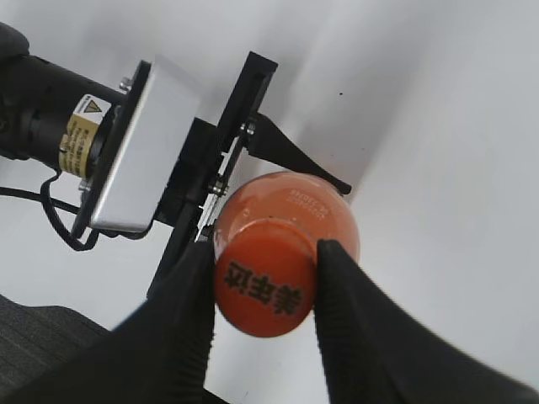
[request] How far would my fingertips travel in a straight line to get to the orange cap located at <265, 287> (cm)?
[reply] Something like 1.1 cm.
